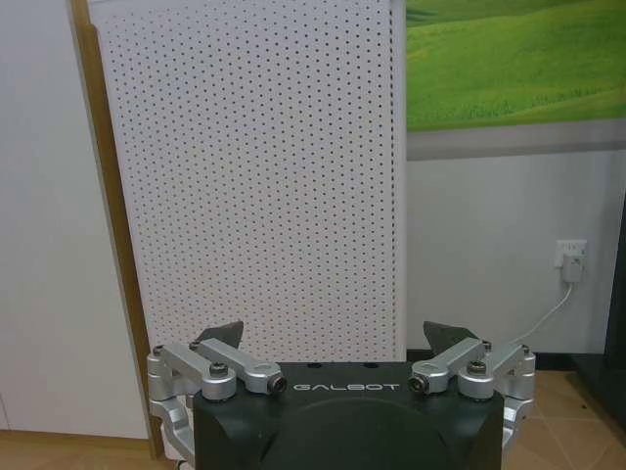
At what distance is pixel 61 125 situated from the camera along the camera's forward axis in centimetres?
76.0

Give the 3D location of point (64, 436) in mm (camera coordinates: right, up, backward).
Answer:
(-662, -519, -1008)

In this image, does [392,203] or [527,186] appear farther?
[527,186]

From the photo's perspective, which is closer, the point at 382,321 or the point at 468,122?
the point at 382,321

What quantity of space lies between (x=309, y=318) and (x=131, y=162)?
0.454 m

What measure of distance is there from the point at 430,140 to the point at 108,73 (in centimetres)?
83.7

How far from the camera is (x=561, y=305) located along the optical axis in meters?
1.188

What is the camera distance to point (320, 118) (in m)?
0.660

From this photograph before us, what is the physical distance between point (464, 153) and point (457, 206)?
0.513ft

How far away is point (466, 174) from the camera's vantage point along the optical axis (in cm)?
113.6

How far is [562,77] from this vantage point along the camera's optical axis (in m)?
1.034

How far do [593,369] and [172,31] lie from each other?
4.388ft

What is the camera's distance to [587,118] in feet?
3.444

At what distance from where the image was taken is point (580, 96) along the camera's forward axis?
103.9 cm

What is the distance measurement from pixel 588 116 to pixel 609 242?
0.372m

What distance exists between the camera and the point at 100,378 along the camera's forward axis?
901mm

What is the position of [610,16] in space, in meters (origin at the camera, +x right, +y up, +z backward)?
(0.760, 0.573, -0.986)

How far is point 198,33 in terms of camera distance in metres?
0.654

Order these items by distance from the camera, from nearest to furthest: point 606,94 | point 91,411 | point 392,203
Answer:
point 392,203 → point 91,411 → point 606,94

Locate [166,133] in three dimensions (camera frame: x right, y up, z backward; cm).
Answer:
(-27.2, 19.5, -70.5)

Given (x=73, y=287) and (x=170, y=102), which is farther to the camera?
(x=73, y=287)

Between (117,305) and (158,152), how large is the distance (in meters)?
0.363

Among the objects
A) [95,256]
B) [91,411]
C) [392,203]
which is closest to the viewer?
[392,203]
